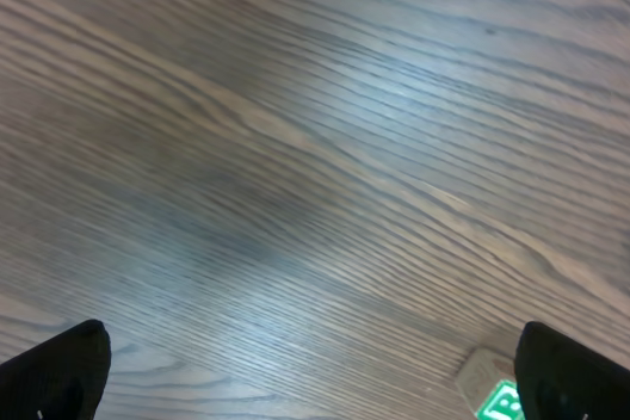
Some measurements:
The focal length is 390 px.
Relative to where the hand is now, is the wooden block at x=487, y=385 left or right? Answer: Right, as far as I can tell.
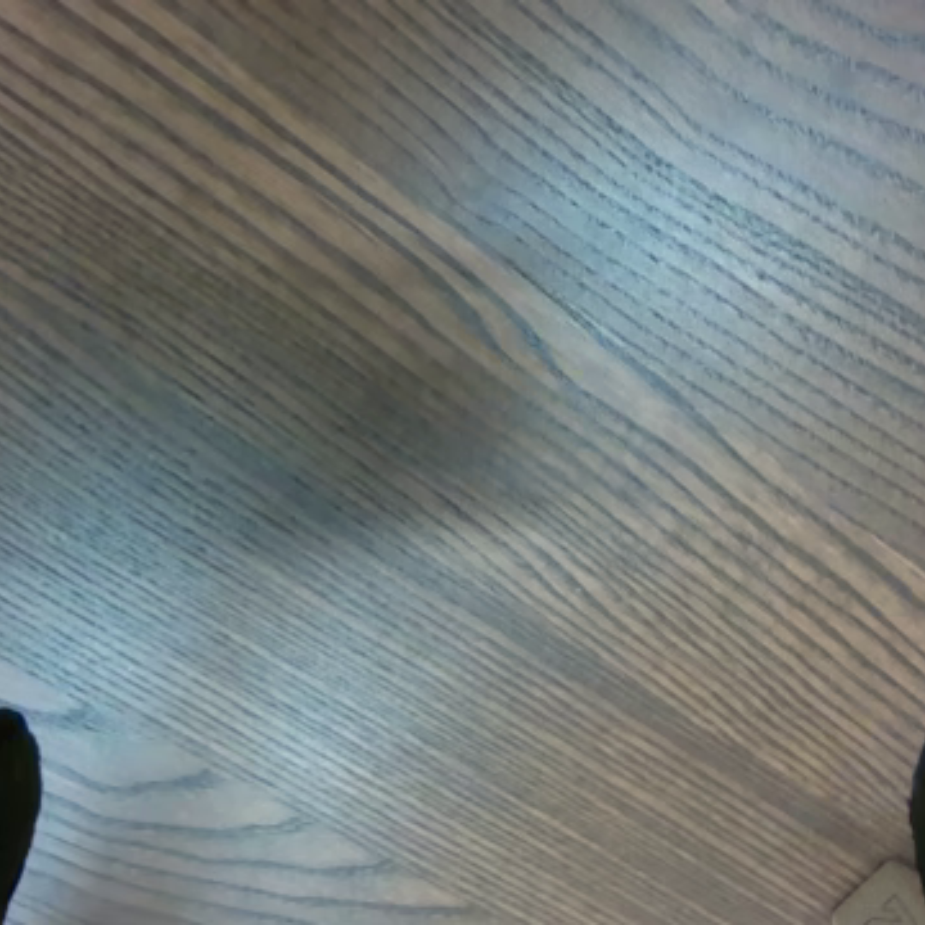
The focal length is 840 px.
Relative to where the hand is now, is the wooden block at x=890, y=885 left or right? Answer: Right, as far as I can tell.
